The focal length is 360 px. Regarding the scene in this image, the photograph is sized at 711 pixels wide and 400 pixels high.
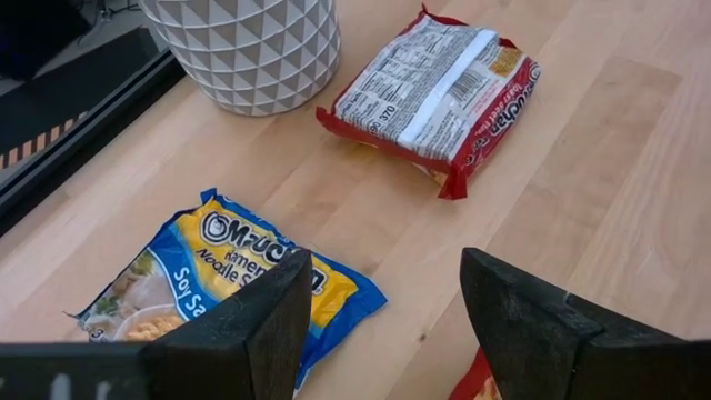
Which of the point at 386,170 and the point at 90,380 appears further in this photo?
the point at 386,170

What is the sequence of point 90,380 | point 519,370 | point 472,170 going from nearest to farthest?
point 90,380 < point 519,370 < point 472,170

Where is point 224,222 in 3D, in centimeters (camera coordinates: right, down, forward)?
(-8.6, 1.2, 23.1)

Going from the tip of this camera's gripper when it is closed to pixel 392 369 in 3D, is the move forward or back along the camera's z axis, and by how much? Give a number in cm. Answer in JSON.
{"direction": "forward", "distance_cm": 8.7}

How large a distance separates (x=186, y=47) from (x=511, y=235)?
24.0 cm

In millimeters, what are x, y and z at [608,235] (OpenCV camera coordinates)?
(149, 19, 212)

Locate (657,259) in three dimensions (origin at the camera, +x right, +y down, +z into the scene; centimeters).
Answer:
(16.9, 3.2, 20.2)

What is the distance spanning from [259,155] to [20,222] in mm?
198

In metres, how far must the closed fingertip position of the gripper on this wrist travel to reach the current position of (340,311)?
0.10

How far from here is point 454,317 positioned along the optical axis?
8.01 inches

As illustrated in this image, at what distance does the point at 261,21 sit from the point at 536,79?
18.5 centimetres

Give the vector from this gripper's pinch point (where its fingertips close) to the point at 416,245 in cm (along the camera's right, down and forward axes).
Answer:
(2.6, 0.7, 11.7)

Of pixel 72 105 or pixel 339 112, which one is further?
pixel 72 105

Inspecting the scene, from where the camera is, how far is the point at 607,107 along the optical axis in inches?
9.88

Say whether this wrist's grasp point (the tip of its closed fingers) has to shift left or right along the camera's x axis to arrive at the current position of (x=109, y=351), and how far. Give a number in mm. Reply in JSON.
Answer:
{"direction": "left", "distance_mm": 35}

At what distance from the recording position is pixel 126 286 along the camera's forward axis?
20.6 centimetres

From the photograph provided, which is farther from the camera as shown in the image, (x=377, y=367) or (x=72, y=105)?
(x=72, y=105)

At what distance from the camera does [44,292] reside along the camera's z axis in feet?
0.82

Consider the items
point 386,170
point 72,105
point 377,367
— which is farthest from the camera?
point 72,105

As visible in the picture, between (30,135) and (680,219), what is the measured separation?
2.21m

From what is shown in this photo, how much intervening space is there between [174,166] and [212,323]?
25.9 cm

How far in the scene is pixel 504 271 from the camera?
8.6 centimetres

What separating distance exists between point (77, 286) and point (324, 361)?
0.19 m

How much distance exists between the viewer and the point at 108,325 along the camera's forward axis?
19.6cm

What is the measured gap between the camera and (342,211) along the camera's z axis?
0.24 meters

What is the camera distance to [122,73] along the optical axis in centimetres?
170.7

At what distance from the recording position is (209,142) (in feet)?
0.95
